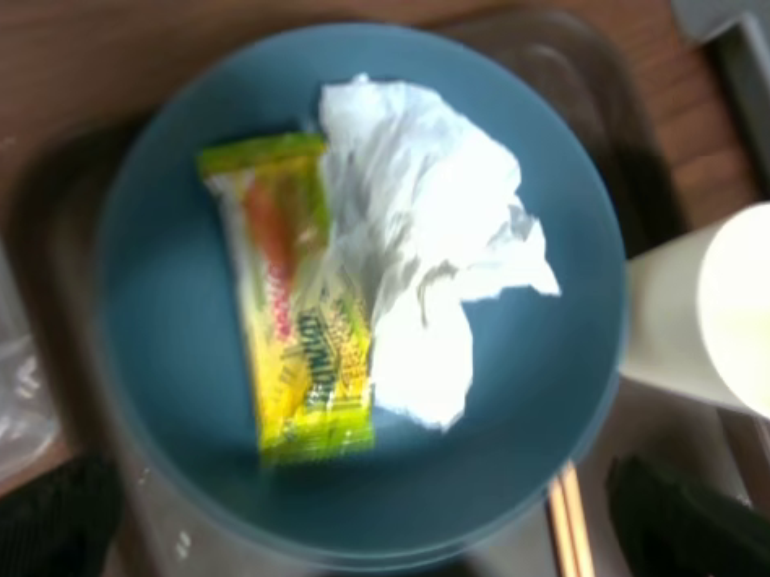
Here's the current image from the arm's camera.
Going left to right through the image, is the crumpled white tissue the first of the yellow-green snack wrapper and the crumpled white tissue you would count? No.
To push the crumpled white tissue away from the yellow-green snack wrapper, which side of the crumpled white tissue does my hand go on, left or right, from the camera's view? Left.
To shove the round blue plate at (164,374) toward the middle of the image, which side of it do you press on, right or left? Left.
